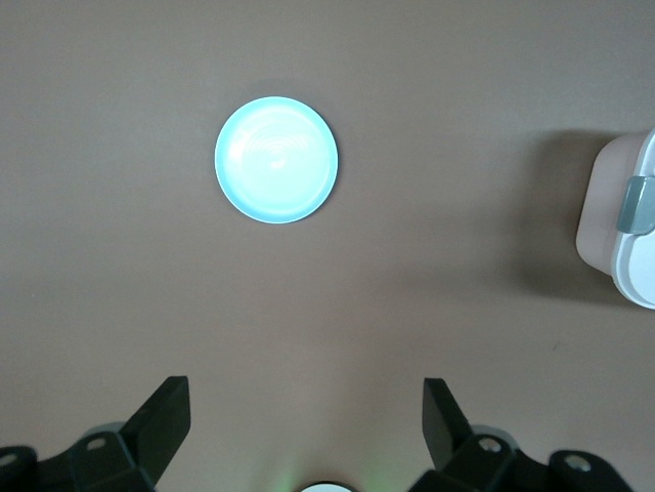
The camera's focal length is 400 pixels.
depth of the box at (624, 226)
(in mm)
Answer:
455
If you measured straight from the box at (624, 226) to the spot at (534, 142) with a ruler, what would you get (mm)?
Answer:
185
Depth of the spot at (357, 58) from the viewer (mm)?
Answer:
571
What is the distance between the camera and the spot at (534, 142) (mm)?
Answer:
581
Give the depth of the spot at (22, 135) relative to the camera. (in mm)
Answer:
619
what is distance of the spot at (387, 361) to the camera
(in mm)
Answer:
663
